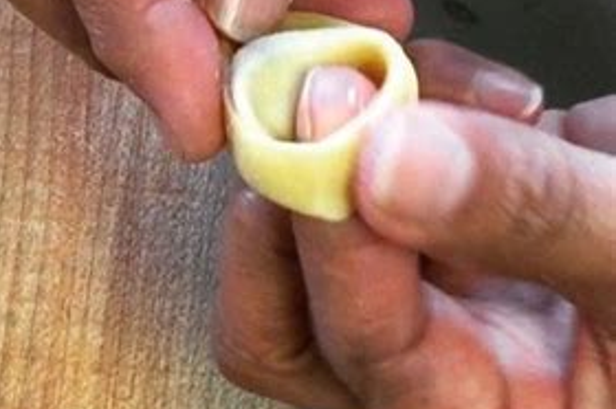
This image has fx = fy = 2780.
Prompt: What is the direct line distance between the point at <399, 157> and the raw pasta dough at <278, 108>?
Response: around 0.028 m

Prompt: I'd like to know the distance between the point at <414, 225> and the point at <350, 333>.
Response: around 0.030 m

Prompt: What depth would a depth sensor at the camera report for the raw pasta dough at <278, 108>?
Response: around 0.407 m

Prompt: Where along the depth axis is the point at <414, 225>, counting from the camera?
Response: around 0.390 m

